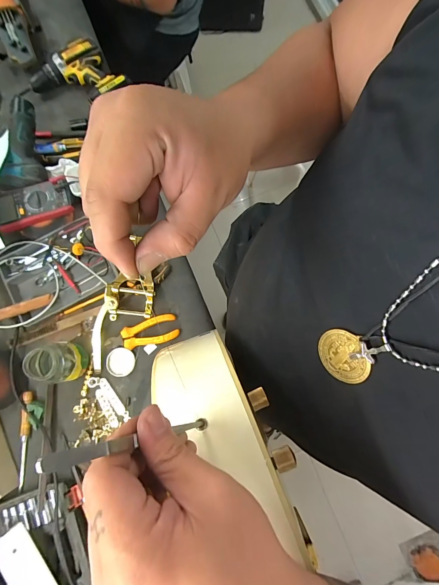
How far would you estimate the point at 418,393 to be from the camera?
182 millimetres

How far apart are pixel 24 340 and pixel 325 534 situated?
4.701 ft

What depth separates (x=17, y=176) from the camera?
2.155ft

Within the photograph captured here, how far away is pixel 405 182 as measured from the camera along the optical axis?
17.1 centimetres

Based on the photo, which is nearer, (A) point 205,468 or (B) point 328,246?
(A) point 205,468

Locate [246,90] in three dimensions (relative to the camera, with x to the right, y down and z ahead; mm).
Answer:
(20, -153, 223)

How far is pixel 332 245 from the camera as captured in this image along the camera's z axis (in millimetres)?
223

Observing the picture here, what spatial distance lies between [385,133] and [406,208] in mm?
50

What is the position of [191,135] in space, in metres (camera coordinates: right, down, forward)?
(-0.014, -0.081, 0.151)

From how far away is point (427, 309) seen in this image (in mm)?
171

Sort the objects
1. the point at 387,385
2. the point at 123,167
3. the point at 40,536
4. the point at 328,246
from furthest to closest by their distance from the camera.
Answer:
the point at 40,536
the point at 328,246
the point at 387,385
the point at 123,167

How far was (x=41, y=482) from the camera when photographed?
1.862 ft

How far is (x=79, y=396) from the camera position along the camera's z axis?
620mm

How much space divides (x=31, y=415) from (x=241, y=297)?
50.9 centimetres

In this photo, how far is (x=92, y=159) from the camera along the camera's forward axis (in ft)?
0.50

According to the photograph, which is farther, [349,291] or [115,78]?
[115,78]

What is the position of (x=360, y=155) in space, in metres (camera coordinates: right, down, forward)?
(0.094, -0.092, 0.197)

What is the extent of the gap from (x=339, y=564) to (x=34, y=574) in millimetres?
1236

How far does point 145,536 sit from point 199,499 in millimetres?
31

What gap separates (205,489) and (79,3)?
1.27 metres

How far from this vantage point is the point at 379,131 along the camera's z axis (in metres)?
0.19

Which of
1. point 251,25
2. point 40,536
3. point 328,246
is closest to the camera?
point 328,246
